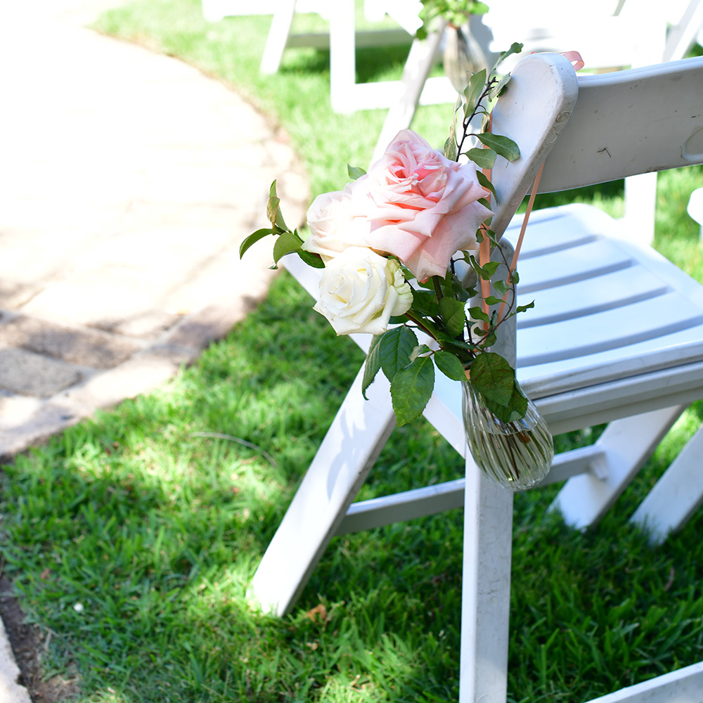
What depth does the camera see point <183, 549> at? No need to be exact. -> 1.6m
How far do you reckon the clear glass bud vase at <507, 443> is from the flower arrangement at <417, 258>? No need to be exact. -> 0.2m
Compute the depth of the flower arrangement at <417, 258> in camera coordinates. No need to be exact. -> 0.9m
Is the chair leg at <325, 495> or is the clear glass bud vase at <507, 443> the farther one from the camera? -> the chair leg
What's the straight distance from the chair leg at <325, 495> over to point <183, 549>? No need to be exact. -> 0.3m
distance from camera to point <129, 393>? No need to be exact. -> 2.0m
